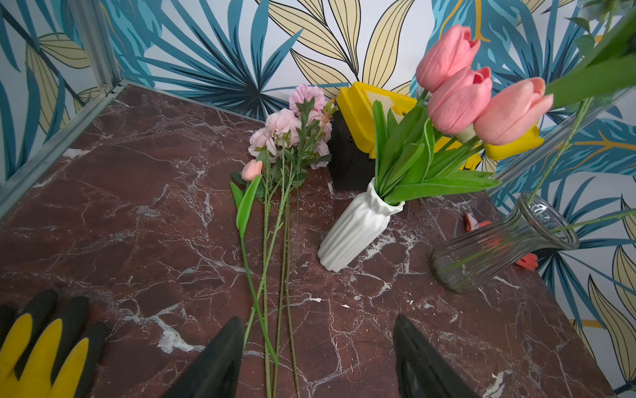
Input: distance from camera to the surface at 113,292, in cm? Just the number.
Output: 27.7
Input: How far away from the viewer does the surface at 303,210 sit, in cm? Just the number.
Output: 46.3
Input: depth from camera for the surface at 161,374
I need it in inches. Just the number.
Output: 9.9
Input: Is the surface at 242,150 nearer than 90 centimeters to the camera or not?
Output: yes
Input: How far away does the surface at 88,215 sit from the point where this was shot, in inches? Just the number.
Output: 12.4
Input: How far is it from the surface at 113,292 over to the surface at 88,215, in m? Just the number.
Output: 0.117
